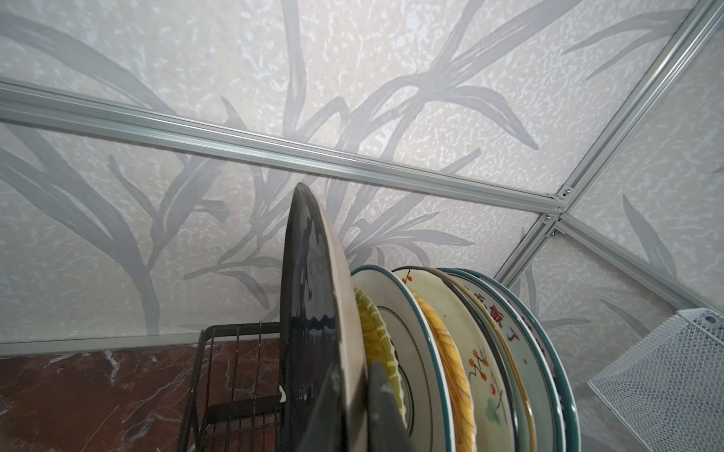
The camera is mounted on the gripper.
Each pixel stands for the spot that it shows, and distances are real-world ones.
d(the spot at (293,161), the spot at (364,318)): 24.0 centimeters
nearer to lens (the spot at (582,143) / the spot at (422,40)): the spot at (422,40)
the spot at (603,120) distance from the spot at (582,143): 4.8 centimeters
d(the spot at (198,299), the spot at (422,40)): 55.6 centimeters
